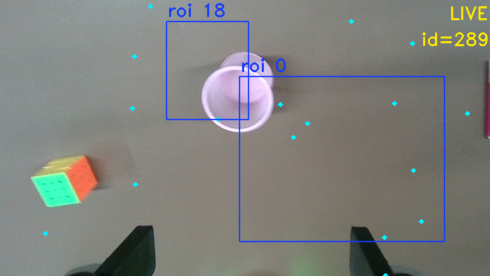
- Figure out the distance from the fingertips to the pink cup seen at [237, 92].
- 0.361 m
